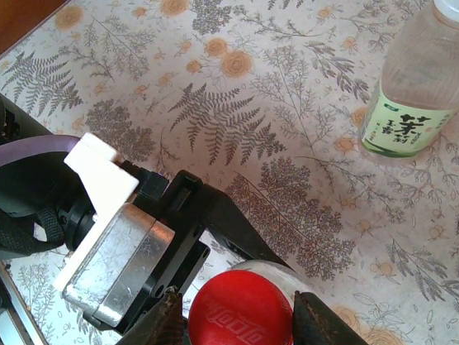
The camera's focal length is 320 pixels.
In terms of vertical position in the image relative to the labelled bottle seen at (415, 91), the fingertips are further down.
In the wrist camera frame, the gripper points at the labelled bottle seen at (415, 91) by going up.
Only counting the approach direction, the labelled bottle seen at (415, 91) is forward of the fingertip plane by 161 millimetres.
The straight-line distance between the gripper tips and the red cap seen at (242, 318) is 4 millimetres.
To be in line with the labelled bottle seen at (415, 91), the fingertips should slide 126 millimetres right.
